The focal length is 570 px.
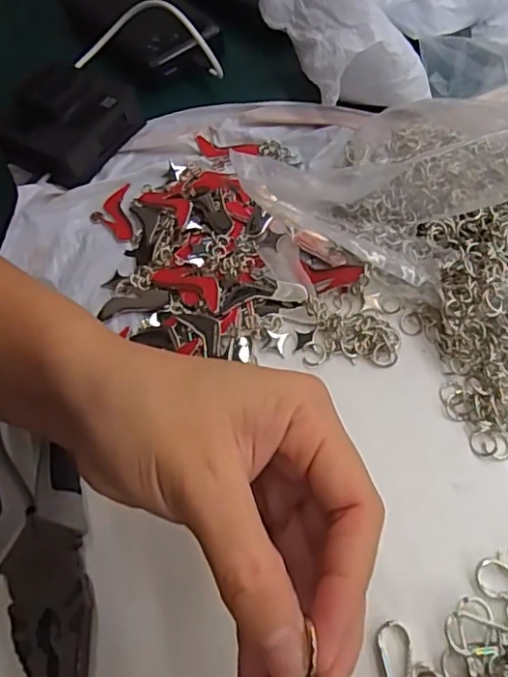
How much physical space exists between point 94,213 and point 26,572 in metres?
0.201

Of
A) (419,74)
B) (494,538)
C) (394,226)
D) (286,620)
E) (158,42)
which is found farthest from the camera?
(158,42)

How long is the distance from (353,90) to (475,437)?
0.224 m

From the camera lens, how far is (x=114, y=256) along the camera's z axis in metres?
0.351

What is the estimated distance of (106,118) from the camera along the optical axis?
365 mm

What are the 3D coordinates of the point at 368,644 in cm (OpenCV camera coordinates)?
(4.5, 11.3, 24.9)

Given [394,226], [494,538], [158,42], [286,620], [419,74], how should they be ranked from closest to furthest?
[286,620] → [494,538] → [394,226] → [419,74] → [158,42]

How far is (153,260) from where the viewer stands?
340 mm

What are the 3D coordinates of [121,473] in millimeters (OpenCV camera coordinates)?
(-41, 39, 195)

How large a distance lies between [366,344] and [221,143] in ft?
0.585

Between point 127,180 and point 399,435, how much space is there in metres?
0.234

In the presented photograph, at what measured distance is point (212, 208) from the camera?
35.1 centimetres

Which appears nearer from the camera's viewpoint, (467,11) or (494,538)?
(494,538)

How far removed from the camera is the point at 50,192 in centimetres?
37.1

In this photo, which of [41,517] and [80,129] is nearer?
[41,517]

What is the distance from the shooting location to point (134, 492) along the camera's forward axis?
0.636 ft

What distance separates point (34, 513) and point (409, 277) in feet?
0.637

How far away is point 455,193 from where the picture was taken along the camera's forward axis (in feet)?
0.991

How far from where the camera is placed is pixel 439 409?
284 mm

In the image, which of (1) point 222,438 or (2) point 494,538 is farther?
(2) point 494,538

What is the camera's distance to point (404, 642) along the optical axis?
24.9 centimetres

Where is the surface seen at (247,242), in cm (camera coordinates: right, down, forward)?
(-0.4, -5.9, 33.4)

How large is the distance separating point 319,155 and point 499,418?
19.9cm
